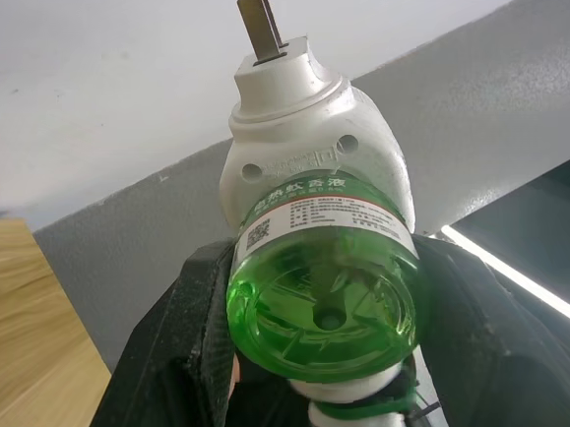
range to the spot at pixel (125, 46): 28.1 centimeters
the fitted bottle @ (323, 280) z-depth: 7.6 centimeters
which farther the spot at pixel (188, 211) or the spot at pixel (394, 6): the spot at pixel (188, 211)
